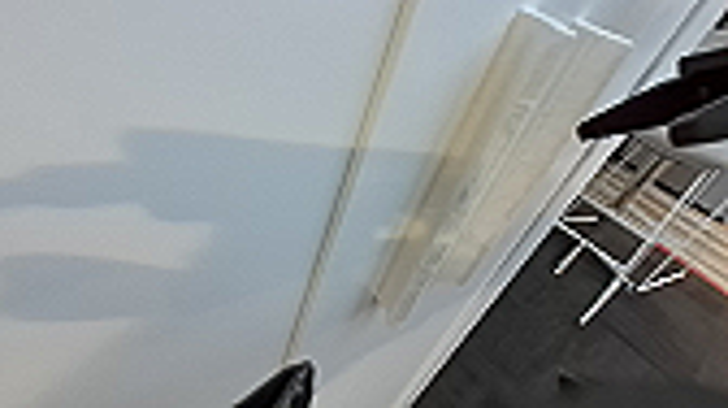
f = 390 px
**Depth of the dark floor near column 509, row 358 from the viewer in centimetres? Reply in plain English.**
Looking through the camera, the dark floor near column 509, row 358 is about 141.8 cm away.

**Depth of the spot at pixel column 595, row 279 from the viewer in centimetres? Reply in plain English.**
Looking through the camera, the spot at pixel column 595, row 279 is about 190.8 cm away.

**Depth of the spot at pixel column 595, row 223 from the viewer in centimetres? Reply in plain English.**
Looking through the camera, the spot at pixel column 595, row 223 is about 220.8 cm away.

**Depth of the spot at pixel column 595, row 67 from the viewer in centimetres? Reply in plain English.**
Looking through the camera, the spot at pixel column 595, row 67 is about 21.1 cm away.

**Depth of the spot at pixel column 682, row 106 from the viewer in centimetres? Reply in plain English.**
Looking through the camera, the spot at pixel column 682, row 106 is about 25.1 cm away.

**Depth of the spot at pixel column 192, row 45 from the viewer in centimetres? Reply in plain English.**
Looking through the camera, the spot at pixel column 192, row 45 is about 10.1 cm away.

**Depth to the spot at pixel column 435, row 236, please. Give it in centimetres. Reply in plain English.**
The distance between the lens and the spot at pixel column 435, row 236 is 23.4 cm.

